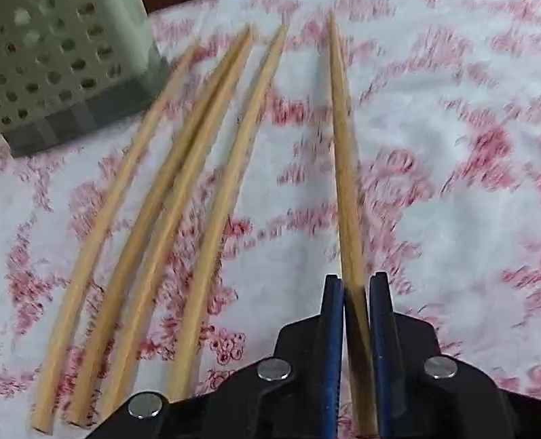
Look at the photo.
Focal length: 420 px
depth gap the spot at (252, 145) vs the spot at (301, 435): 136 millimeters
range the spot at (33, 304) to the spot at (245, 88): 167 millimeters
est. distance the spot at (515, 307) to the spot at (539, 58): 168 millimeters
